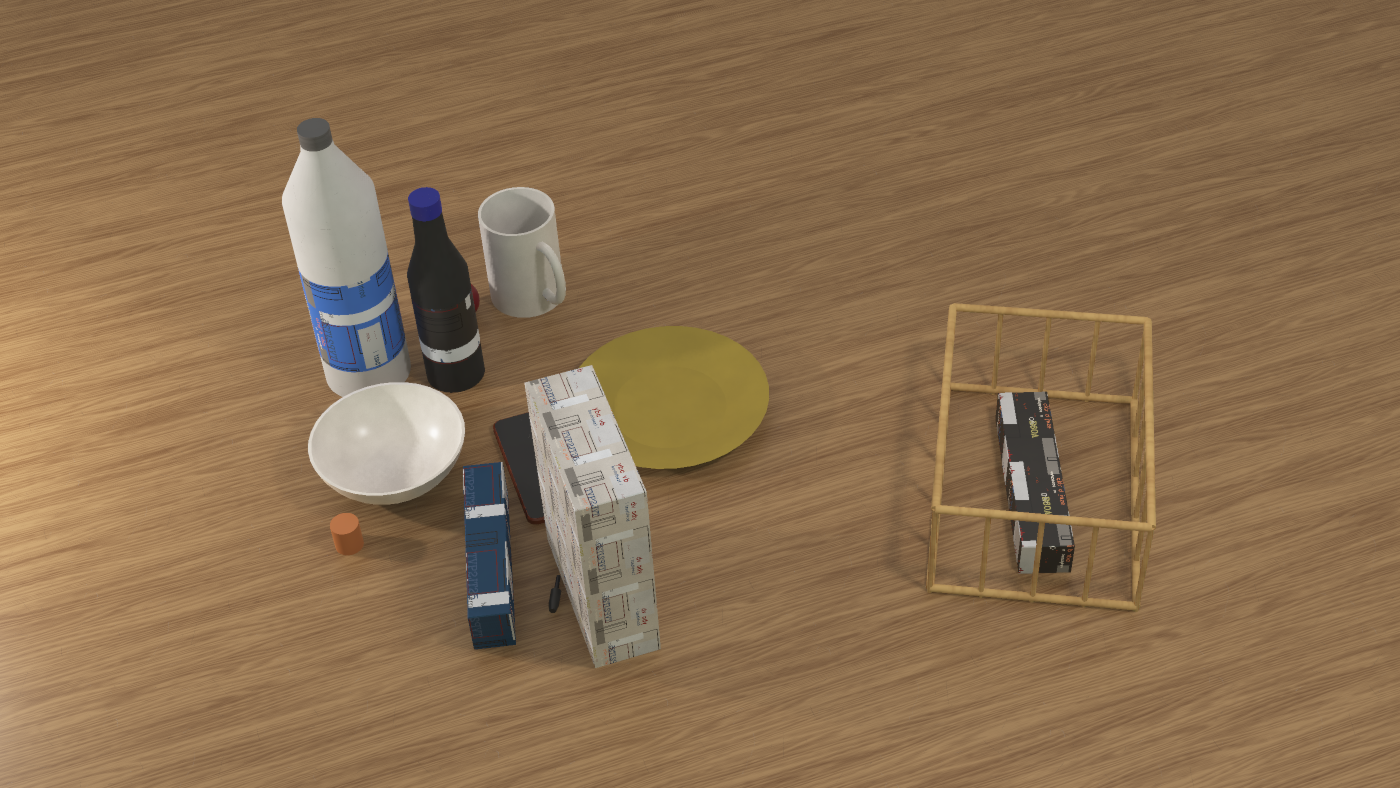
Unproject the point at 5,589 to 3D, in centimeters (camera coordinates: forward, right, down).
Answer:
(178.2, -64.9, 18.3)

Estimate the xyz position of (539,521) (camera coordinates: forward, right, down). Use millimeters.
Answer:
(1808, -152, 121)

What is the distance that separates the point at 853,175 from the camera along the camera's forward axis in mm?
2166

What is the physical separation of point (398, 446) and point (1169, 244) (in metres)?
0.851

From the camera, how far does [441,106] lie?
2.291m

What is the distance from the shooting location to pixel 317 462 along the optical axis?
182.9 cm

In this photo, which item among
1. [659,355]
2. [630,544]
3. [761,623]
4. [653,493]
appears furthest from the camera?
[659,355]

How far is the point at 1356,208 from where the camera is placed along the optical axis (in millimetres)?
2090

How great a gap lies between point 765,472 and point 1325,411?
0.555m

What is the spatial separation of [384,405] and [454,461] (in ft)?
0.406

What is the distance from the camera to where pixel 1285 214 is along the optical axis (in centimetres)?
208.8

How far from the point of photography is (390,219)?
214.4 cm

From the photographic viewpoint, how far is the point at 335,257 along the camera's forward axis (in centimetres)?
180.6

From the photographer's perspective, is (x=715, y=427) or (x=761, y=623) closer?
(x=761, y=623)

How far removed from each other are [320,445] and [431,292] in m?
0.183

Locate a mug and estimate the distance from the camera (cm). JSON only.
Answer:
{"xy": [522, 252], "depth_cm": 195.6}

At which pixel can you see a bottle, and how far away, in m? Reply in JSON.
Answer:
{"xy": [344, 265], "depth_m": 1.815}

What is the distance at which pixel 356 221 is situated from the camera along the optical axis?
1789mm

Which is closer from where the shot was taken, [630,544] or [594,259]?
[630,544]
